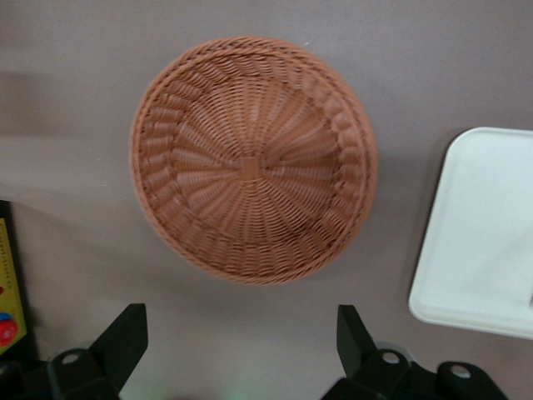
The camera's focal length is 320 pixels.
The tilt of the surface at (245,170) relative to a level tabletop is 1°.
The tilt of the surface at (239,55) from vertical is 27°.
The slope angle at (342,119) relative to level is 65°.
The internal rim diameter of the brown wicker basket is 27.2 cm.
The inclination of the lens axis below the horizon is 69°.
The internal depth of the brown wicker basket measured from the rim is 4.6 cm.
